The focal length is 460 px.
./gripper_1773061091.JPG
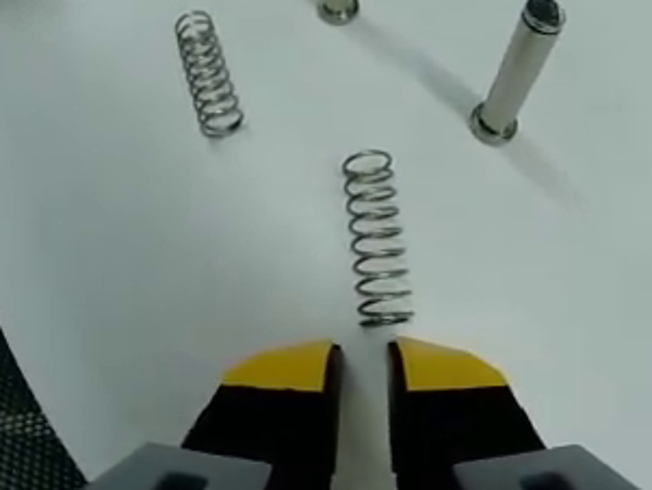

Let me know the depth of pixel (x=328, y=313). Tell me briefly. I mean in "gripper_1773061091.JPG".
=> Depth: 0.135 m.
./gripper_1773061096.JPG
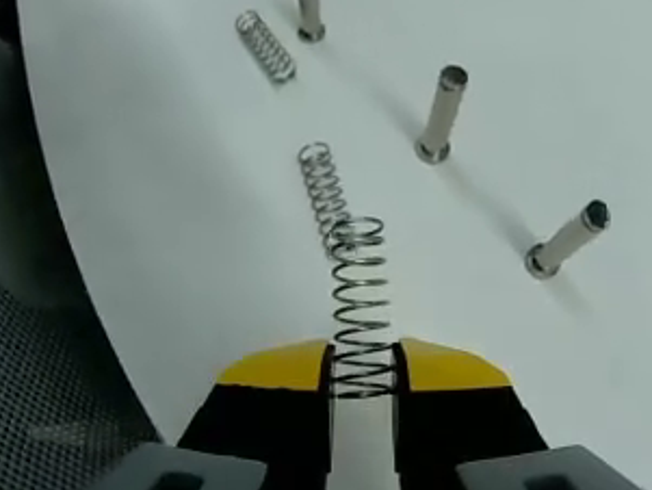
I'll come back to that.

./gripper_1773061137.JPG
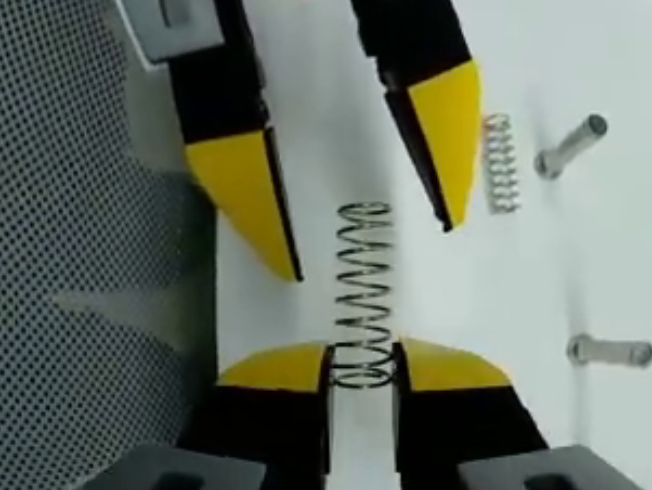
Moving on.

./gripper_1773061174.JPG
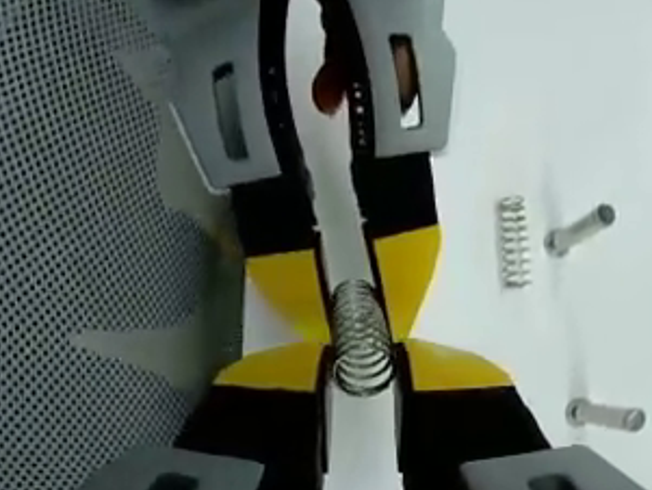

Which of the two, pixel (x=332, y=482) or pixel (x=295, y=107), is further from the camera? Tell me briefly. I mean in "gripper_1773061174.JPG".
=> Pixel (x=295, y=107) is the farther one.
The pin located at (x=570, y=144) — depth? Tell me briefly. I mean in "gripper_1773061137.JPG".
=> Roughly 0.190 m from the viewpoint.
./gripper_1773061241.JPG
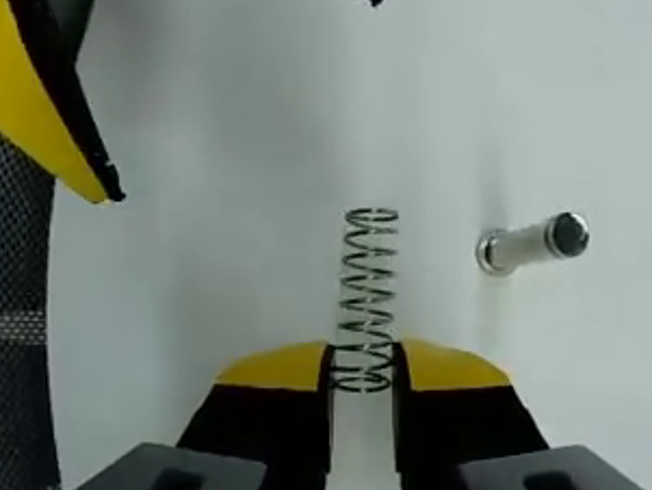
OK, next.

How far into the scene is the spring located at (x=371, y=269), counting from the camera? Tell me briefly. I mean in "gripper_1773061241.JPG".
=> The camera is 0.163 m from the spring located at (x=371, y=269).
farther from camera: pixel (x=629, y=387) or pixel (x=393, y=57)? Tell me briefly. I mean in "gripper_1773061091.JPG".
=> Probably pixel (x=393, y=57).
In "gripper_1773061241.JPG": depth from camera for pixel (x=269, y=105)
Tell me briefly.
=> Somewhere near 0.171 m.
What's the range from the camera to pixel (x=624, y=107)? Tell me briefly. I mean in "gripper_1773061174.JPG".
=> Around 0.269 m.
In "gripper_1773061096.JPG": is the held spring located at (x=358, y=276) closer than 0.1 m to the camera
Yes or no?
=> no
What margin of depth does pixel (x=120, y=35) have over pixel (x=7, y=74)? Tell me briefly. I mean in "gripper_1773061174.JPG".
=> Around 0.050 m, I think.
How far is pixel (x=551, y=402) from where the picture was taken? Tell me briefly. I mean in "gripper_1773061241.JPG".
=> 0.155 m or so.
